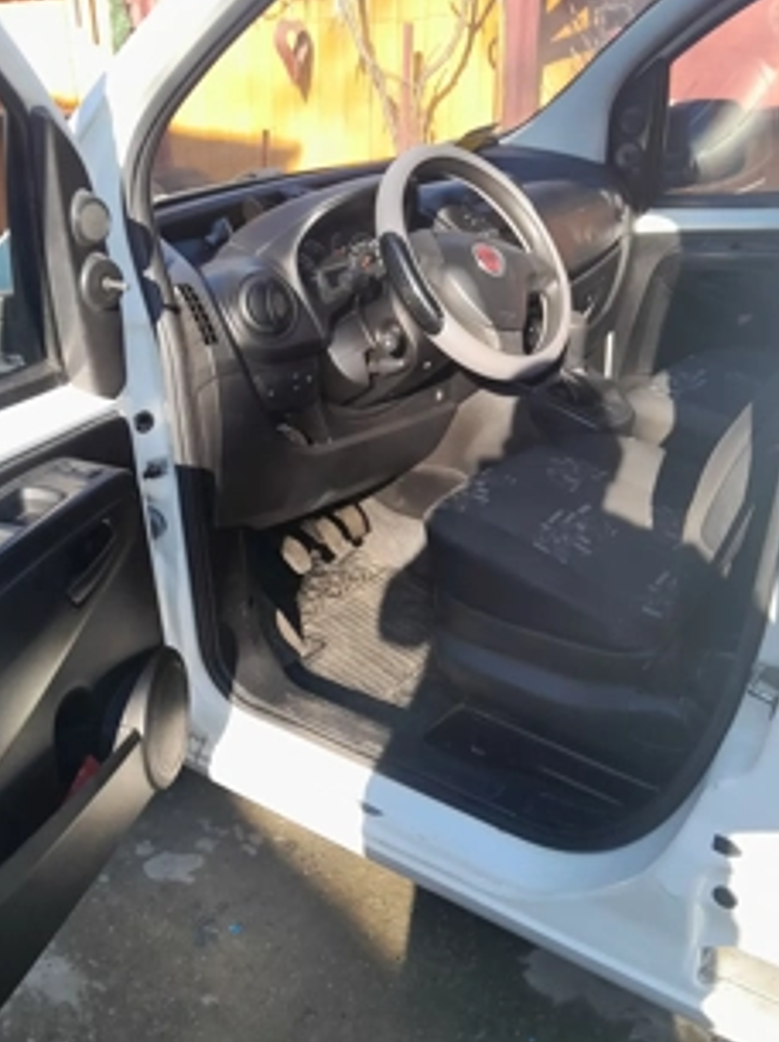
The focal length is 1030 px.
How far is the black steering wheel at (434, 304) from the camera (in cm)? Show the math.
Endpoints: (399, 155), (551, 371)
Real size ≈ 38.9 cm
Size in the image = √((551 - 399)² + (371 - 155)²) = 264 px
Distance = focal length × real size / size in the image = 1030 × 38.9 / 264 = 151.8 cm
